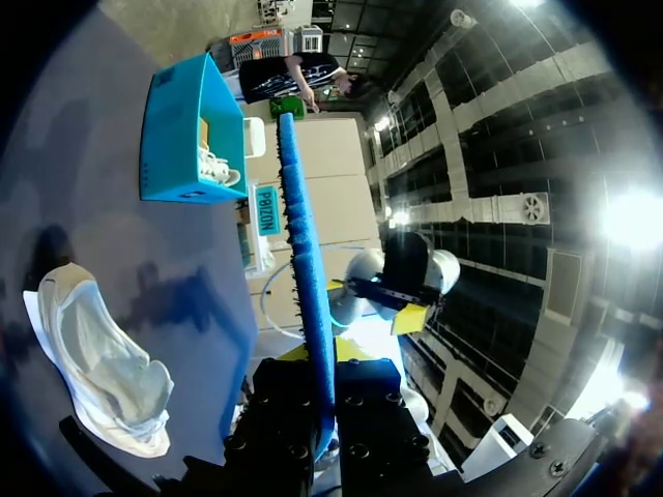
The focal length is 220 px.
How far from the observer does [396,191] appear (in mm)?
6621

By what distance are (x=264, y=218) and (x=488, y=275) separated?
4.536 m

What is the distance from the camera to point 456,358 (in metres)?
4.548

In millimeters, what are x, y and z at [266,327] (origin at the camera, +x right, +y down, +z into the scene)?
(-663, 782, 2156)

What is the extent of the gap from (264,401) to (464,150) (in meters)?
5.408

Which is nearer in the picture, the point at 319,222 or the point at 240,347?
the point at 240,347

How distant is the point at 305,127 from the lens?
7.712 feet

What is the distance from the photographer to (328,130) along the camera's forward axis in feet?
7.845

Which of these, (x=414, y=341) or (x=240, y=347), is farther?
(x=414, y=341)

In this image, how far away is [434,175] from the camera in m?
5.042

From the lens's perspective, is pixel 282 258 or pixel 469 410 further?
pixel 469 410

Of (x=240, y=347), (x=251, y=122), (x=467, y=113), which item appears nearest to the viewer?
(x=240, y=347)

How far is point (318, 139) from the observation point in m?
2.382

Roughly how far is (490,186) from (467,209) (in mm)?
787

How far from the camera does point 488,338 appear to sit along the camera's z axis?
12.177 ft

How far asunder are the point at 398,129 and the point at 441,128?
6.234 ft

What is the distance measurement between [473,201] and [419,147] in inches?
89.41

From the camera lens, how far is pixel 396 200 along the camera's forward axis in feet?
21.987

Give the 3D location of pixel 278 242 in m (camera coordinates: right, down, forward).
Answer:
(-0.528, -0.112, 2.207)

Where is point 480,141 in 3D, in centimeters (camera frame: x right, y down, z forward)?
(324.6, -242.4, 343.2)

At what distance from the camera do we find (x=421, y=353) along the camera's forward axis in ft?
19.633

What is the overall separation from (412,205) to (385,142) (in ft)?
7.967

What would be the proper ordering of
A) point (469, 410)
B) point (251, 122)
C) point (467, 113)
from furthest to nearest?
point (469, 410) > point (467, 113) > point (251, 122)
